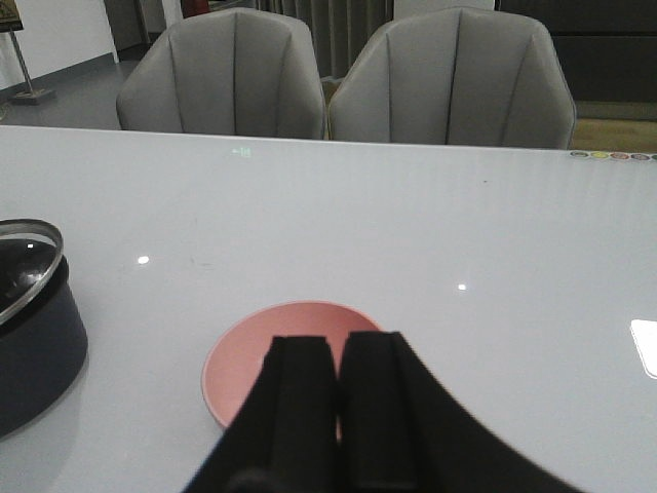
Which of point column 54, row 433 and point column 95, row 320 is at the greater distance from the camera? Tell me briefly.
Probably point column 95, row 320.
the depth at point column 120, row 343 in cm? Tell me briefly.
Around 47 cm.
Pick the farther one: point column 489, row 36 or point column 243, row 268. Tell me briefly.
Point column 489, row 36 is the more distant one.
